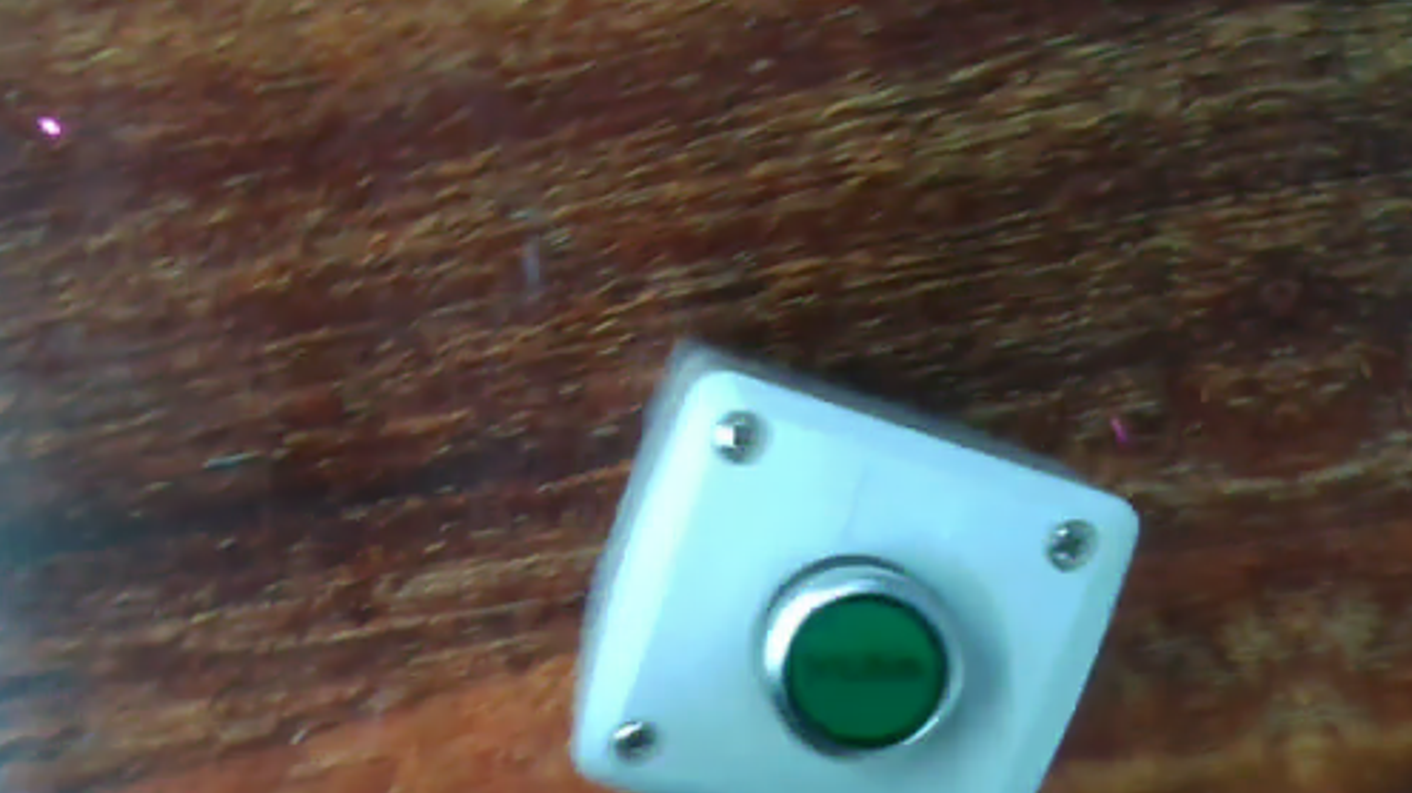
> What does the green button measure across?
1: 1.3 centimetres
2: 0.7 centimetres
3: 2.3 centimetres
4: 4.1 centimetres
3
